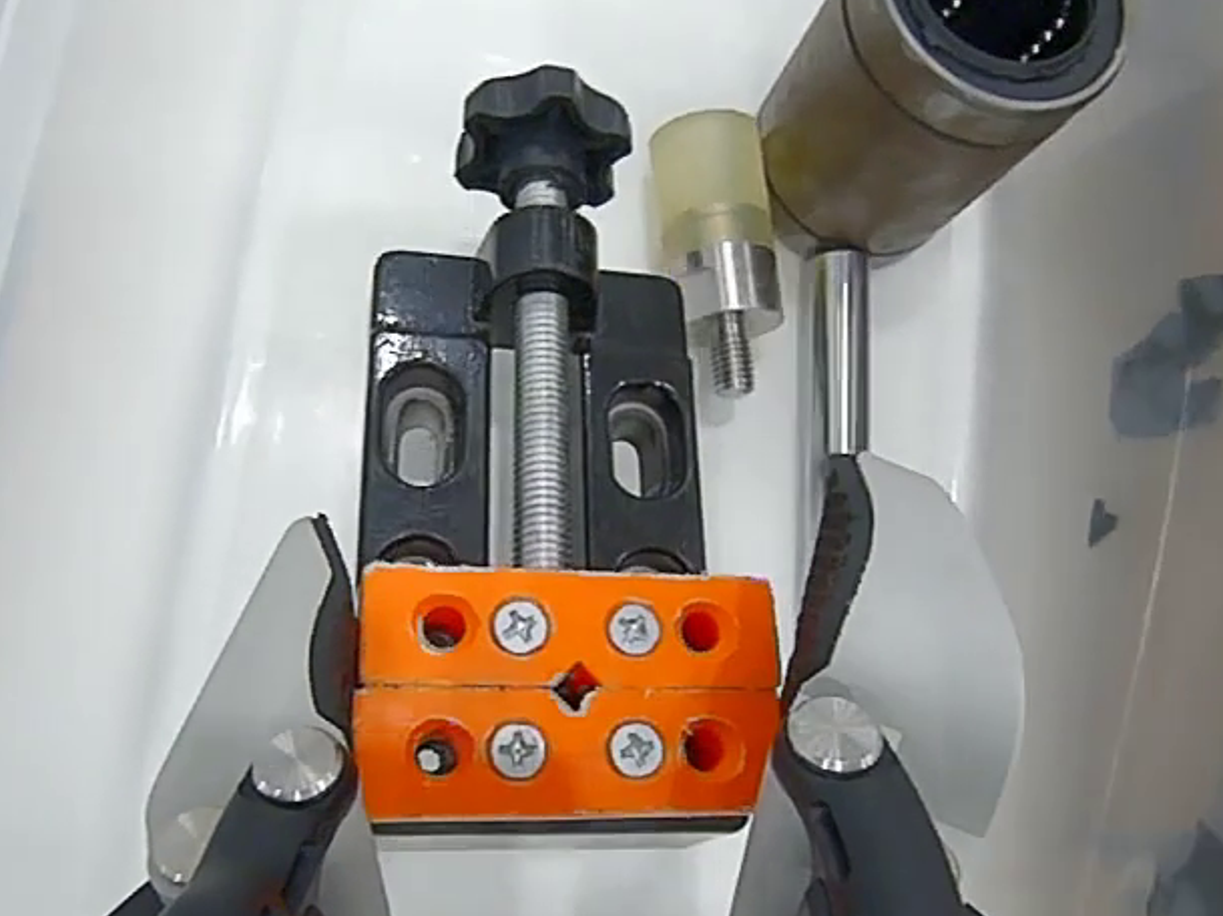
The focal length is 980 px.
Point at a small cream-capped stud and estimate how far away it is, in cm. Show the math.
Location: (715, 211)
Opposite edges: (695, 111), (742, 394)
Apparent span = √((742 − 695)² + (394 − 111)²) = 287 px
Real span ≈ 6.2 cm
Depth = focal length × real span ÷ apparent span = 980 × 6.2 ÷ 287 = 21.2 cm
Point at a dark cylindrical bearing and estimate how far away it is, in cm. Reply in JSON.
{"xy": [948, 65], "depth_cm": 16.1}
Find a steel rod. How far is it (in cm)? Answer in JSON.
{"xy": [844, 364], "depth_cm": 22.1}
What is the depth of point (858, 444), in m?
0.22
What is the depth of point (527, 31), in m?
0.23
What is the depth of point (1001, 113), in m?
0.16
